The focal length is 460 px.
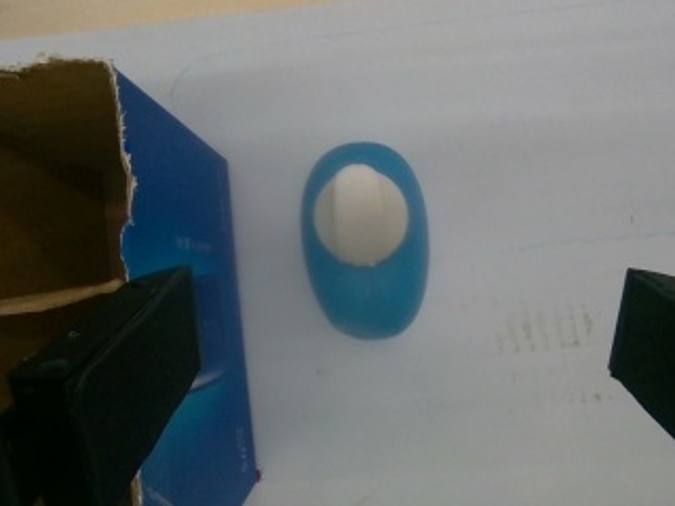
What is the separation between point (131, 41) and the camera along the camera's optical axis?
1.201ft

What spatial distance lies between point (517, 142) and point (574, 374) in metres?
0.18

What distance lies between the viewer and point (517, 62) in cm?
34.8

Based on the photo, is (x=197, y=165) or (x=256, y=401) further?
(x=256, y=401)

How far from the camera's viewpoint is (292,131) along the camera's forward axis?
35.8 cm

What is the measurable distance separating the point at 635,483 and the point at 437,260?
0.743ft

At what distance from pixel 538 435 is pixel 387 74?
30.2 cm

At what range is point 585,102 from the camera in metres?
0.34

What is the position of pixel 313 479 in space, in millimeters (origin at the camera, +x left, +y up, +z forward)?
(18, -174, 351)

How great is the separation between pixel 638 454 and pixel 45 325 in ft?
1.36

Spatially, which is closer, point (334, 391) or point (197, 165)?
point (197, 165)

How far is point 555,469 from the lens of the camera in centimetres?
33.9

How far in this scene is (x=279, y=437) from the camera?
354mm

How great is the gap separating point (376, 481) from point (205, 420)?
6.03 inches

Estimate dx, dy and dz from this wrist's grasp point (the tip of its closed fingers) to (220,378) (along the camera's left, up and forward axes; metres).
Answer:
(0.091, -0.075, 0.188)

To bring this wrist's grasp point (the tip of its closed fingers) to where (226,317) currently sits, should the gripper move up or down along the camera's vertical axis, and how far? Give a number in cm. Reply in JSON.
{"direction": "down", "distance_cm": 3.8}

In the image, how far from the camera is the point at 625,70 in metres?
0.34

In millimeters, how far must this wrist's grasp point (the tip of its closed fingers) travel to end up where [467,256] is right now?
253

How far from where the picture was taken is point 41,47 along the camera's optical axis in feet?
1.21

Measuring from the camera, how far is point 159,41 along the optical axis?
36.5 cm

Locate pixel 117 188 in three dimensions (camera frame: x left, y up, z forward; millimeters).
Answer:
(164, 48, 347)

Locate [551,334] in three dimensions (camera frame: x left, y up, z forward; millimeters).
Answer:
(-165, -62, 344)

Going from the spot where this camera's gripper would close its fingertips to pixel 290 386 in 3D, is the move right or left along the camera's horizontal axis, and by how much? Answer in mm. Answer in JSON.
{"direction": "left", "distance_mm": 52}

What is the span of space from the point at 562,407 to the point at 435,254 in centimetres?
15.2
